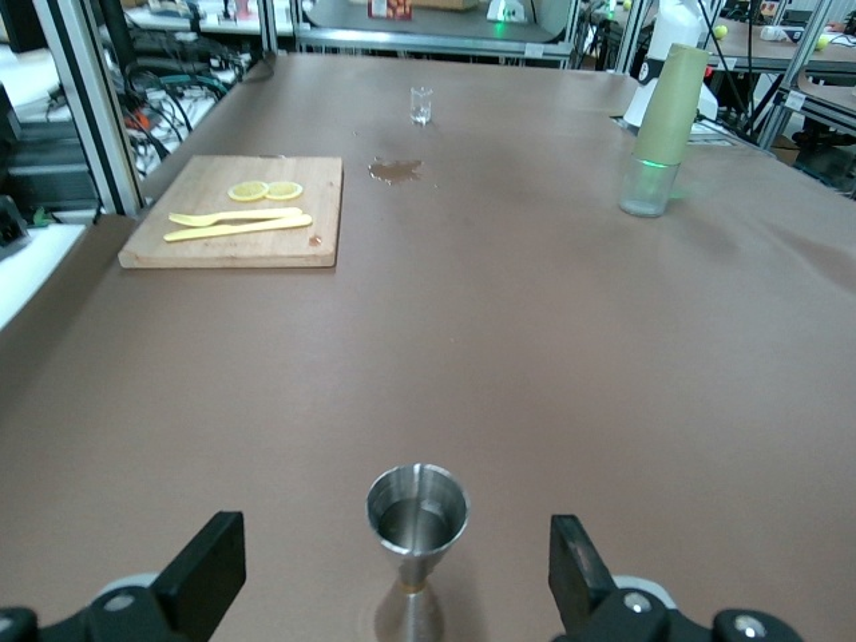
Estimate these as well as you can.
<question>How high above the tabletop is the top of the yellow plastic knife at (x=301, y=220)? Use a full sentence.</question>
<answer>Measured up from the tabletop, the highest point of the yellow plastic knife at (x=301, y=220) is at 2.3 cm.</answer>
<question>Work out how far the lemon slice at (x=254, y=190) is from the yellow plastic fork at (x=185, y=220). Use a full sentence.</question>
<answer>From the lemon slice at (x=254, y=190) to the yellow plastic fork at (x=185, y=220) it is 12.2 cm.</answer>
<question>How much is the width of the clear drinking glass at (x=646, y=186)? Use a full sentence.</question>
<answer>The clear drinking glass at (x=646, y=186) is approximately 7.1 cm in width.</answer>
